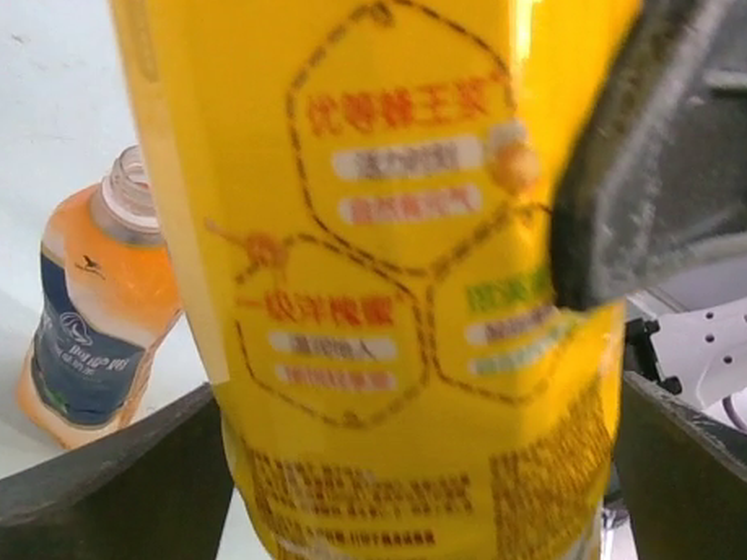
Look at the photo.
Question: Robot, how far forward along the approach axis is the uncapped orange bottle at pixel (91, 321) from your fingertips?
Answer: around 8.1 centimetres

Question: My fingers vs the uncapped orange bottle at pixel (91, 321): how far apart, left to right?
Answer: 13.8 centimetres to the left

